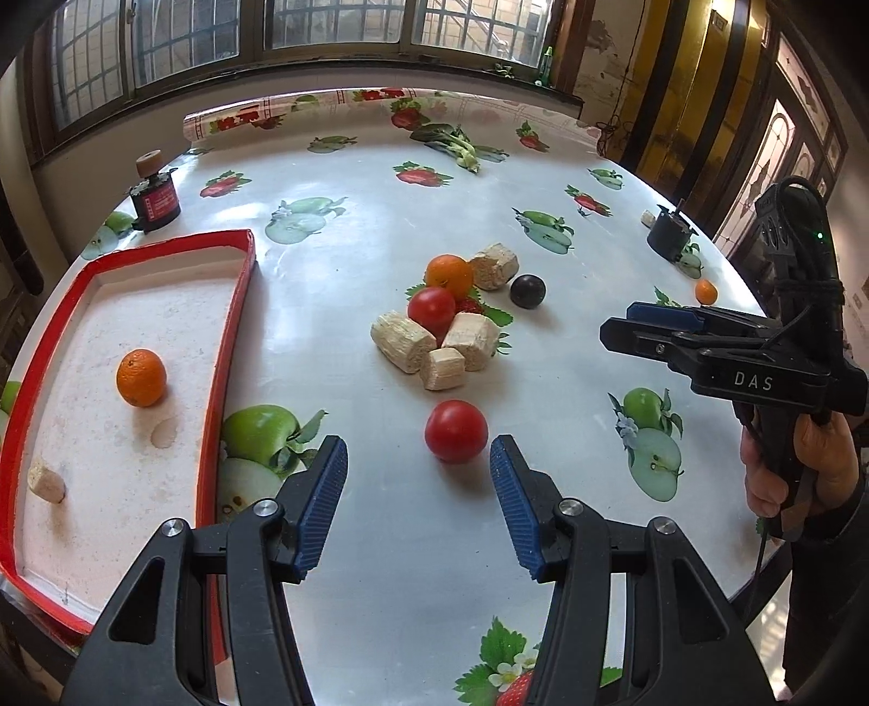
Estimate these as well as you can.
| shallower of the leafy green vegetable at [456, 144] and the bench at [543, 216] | bench |
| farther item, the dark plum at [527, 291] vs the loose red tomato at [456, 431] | dark plum |
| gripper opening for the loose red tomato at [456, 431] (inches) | 1.3 |
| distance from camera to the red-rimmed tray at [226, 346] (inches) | 6.9 |
